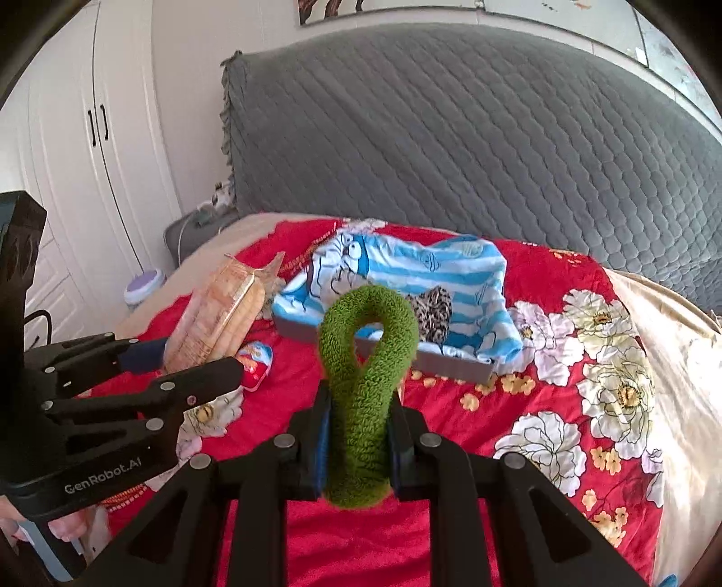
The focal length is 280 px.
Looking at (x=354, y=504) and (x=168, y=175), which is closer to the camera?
(x=354, y=504)

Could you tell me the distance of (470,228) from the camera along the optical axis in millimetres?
622

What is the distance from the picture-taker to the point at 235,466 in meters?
0.069

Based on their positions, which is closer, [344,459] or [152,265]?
[344,459]

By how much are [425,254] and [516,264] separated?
182mm

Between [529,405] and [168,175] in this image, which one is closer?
[529,405]

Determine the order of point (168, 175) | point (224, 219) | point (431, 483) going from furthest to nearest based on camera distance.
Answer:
point (168, 175) → point (224, 219) → point (431, 483)

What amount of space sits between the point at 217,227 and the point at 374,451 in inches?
40.40

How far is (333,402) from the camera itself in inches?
3.97

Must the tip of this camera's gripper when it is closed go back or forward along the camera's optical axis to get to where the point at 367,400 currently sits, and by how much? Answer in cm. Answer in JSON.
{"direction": "back", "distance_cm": 3.9}

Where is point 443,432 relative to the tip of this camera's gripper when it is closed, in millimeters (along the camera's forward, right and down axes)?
(127, 83, 83)

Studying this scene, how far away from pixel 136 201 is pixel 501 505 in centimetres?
171.4

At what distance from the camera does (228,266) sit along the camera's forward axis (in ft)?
0.452

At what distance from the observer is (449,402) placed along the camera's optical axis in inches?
11.10

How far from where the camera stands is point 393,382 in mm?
96

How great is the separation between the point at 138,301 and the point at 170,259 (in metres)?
0.294

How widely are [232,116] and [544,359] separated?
1.032 meters

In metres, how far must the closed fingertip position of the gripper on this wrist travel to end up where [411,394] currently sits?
0.183

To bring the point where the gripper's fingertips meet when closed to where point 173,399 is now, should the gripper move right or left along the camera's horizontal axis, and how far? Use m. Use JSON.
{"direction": "left", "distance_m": 0.077}

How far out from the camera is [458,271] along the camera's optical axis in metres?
0.431

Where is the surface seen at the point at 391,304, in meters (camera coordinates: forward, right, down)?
(0.116, 0.013, -0.004)

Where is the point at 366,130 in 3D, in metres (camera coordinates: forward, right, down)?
(0.583, 0.014, -0.462)

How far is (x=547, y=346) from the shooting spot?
1.004 ft

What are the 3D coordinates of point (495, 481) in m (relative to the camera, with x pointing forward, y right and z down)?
(0.061, 0.038, 0.047)

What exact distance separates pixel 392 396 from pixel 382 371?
11mm

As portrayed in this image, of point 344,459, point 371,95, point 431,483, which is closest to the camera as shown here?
point 431,483

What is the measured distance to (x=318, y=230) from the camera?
61.2cm
